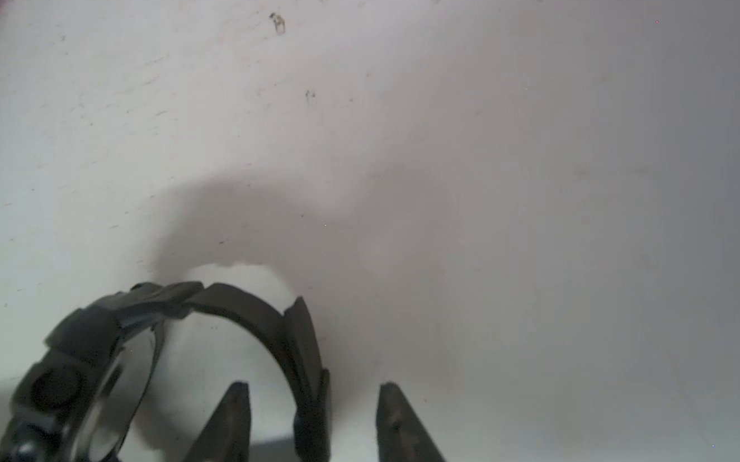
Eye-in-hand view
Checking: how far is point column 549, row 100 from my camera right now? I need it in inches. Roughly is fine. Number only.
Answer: 5
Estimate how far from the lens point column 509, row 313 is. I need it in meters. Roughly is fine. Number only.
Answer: 0.12
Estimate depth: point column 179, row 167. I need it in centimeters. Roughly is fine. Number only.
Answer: 13
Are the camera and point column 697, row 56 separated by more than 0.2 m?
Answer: No.
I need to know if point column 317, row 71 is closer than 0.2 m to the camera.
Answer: Yes.
